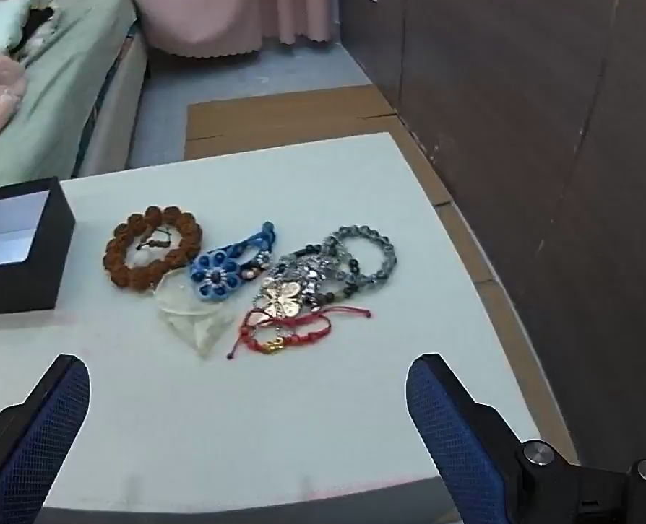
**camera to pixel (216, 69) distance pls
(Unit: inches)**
62.7 in

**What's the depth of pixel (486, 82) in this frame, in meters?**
0.799 m

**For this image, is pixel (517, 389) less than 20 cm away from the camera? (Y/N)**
N

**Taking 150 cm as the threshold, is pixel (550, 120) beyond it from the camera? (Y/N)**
N

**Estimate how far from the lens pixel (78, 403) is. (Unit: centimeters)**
9.3 cm

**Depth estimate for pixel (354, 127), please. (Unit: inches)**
50.4 in

